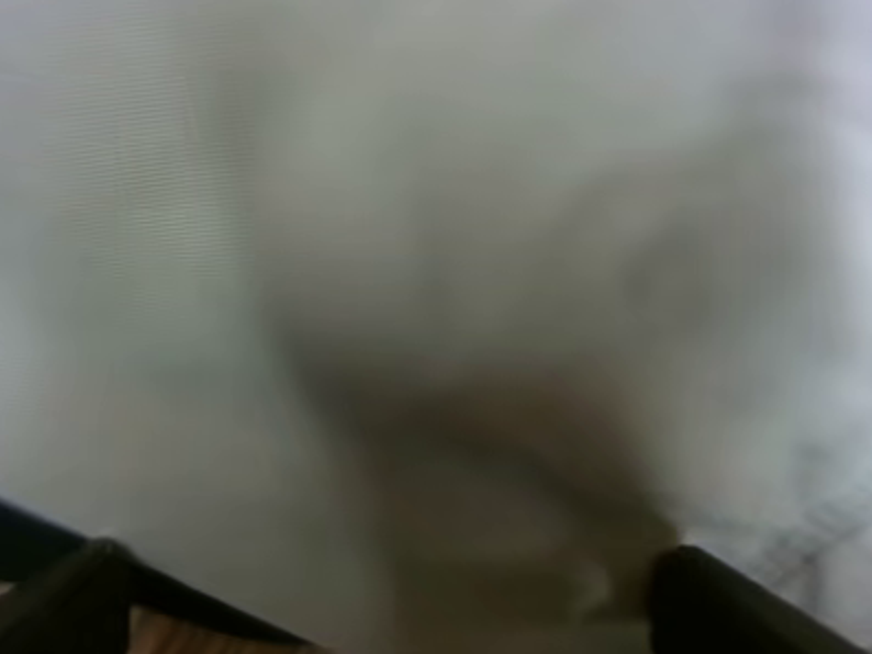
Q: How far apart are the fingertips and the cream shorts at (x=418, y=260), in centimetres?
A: approx. 4.4 centimetres
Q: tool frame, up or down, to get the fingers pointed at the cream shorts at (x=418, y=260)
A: up
